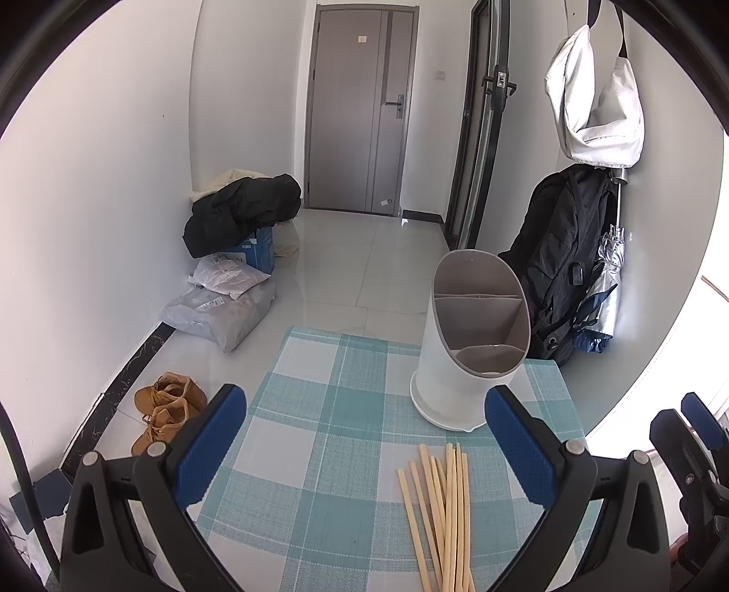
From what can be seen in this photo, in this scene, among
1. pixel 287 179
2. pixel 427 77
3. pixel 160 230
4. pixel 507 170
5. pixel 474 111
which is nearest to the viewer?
pixel 160 230

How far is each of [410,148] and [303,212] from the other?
1.096 metres

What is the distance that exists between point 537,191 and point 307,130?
7.139 feet

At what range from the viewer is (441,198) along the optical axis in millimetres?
2264

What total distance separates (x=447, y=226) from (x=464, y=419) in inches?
81.77

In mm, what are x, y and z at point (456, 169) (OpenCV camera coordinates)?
(702, -1071, 1861)

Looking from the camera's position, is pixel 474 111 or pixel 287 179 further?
pixel 474 111

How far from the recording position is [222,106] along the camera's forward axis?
3.193 feet

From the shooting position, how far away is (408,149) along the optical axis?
2056mm

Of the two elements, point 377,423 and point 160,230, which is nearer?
point 377,423

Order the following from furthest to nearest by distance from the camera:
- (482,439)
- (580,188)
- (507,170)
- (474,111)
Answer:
(474,111)
(507,170)
(580,188)
(482,439)

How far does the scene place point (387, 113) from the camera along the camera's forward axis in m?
1.886

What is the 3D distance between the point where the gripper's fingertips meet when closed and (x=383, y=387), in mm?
233

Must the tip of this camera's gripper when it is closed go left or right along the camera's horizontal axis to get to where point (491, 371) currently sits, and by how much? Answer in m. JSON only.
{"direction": "right", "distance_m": 0.126}

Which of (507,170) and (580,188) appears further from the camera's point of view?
(507,170)

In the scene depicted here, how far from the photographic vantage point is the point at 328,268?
4.933 ft

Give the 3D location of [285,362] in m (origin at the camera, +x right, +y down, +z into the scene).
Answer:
(-0.107, 0.070, 0.368)

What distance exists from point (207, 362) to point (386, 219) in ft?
6.167

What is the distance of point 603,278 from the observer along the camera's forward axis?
0.336 meters

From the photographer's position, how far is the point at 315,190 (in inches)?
93.38

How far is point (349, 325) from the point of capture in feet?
3.693

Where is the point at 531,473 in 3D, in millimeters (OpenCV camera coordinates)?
(51, 50, 64)

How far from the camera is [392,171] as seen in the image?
219.3 cm

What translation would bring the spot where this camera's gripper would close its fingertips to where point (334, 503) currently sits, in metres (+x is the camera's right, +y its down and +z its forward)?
(-0.028, 0.149, 0.091)

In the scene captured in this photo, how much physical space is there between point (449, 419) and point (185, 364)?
0.934m

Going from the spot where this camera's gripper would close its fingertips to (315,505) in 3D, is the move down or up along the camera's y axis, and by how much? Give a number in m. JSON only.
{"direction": "down", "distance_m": 0.150}

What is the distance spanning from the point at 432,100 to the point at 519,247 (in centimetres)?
195.2
